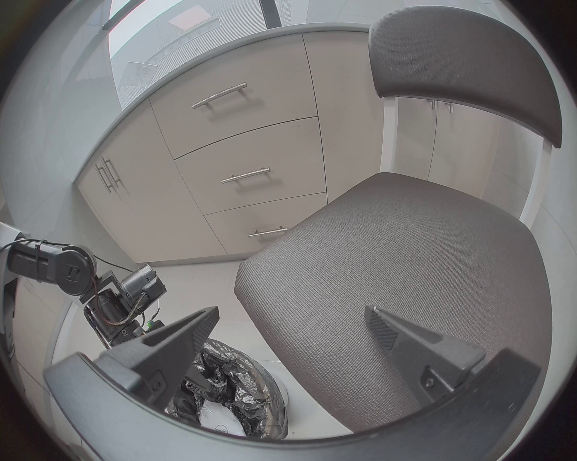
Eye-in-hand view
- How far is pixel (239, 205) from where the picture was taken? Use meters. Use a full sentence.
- Measured from the camera, pixel (239, 205) is 0.515 m away.
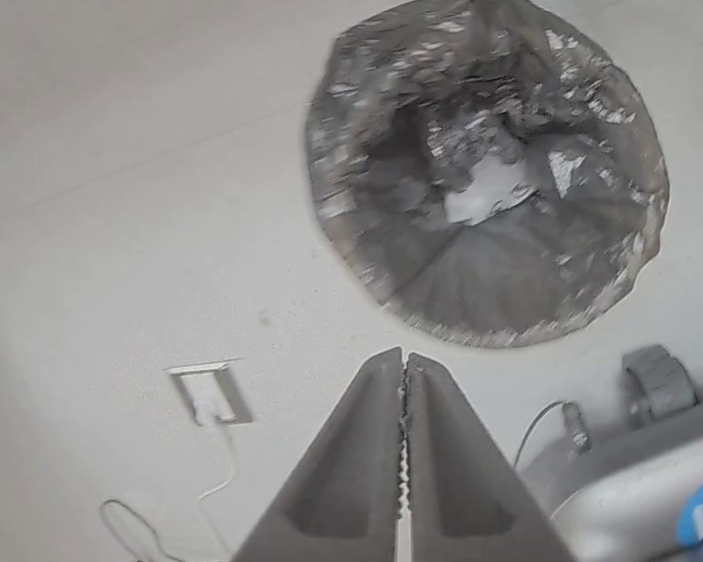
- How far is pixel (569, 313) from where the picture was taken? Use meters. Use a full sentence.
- Measured from the camera, pixel (569, 313) is 0.324 m away.
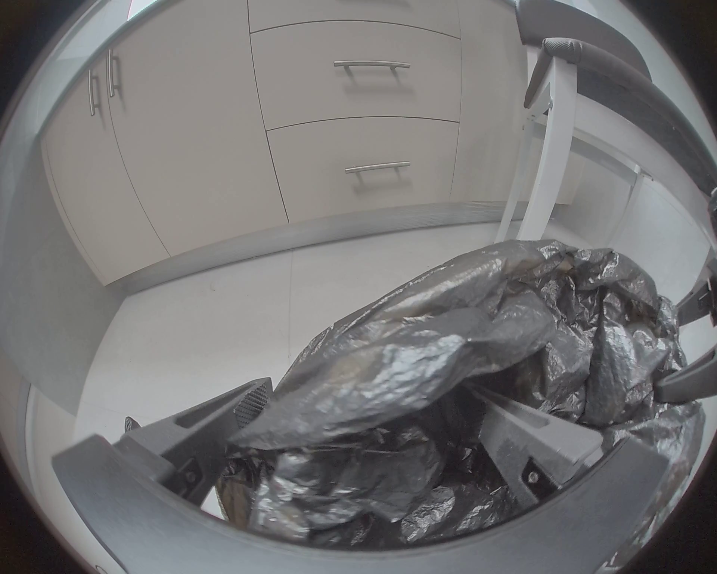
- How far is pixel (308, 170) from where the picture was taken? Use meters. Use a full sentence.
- Measured from the camera, pixel (308, 170) is 0.388 m away.
